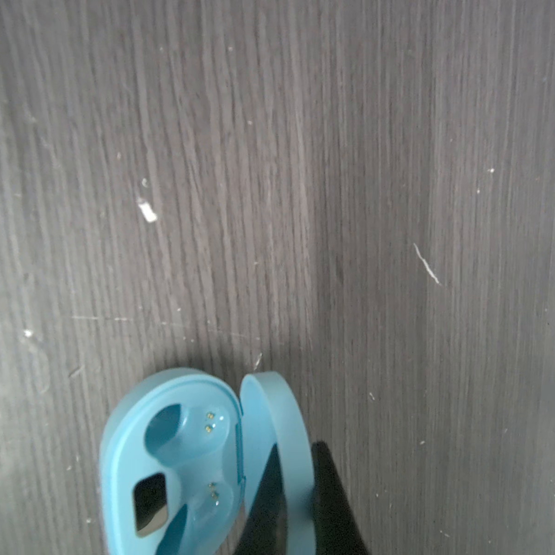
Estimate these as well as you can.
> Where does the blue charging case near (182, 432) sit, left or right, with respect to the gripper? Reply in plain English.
With the gripper as reference, the blue charging case near (182, 432) sits to the left.
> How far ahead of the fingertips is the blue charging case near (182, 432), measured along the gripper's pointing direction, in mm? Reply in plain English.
Projected onto the approach axis, the distance from the fingertips to the blue charging case near (182, 432) comes to 6 mm.
